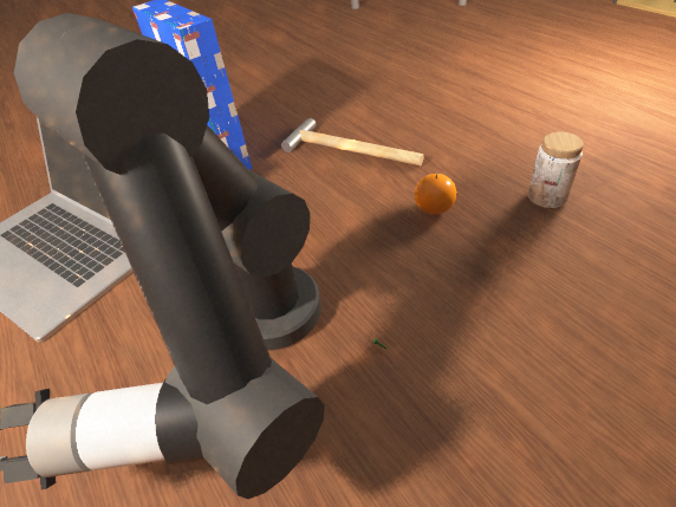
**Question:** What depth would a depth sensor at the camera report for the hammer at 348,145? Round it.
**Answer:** 0.99 m

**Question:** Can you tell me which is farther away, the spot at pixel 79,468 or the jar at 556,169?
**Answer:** the jar at 556,169

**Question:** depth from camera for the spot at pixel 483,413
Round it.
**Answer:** 0.56 m

